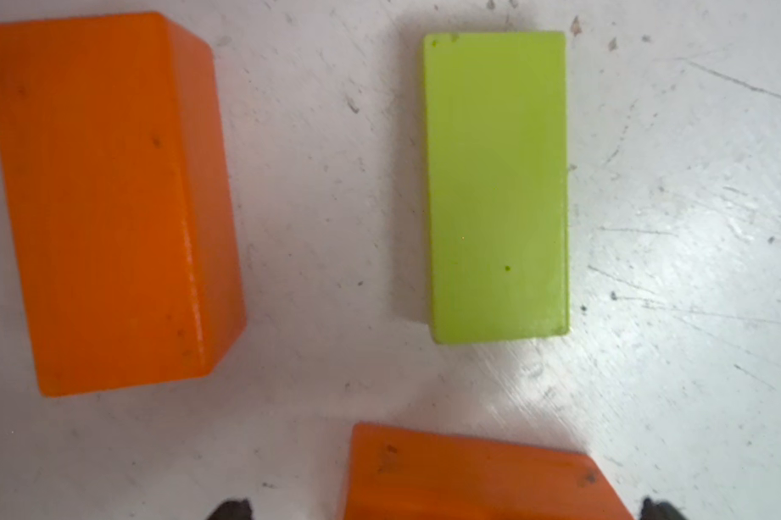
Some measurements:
Question: I want to know how far the worktop at <679, 241> is from the camera.
1: 498 millimetres 2: 139 millimetres 3: 73 millimetres 4: 263 millimetres
Answer: 2

Question: I want to know how far the lime block at <496, 185> is from the camera.
1: 65 millimetres 2: 117 millimetres 3: 212 millimetres
Answer: 2

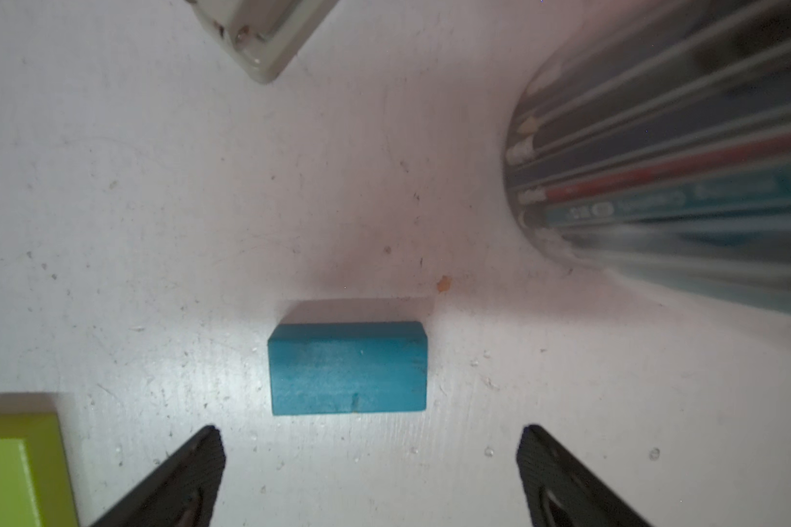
Question: I want to know how far the blue block at <348, 368> is from the camera.
1: 80 millimetres 2: 123 millimetres 3: 289 millimetres 4: 188 millimetres
Answer: 2

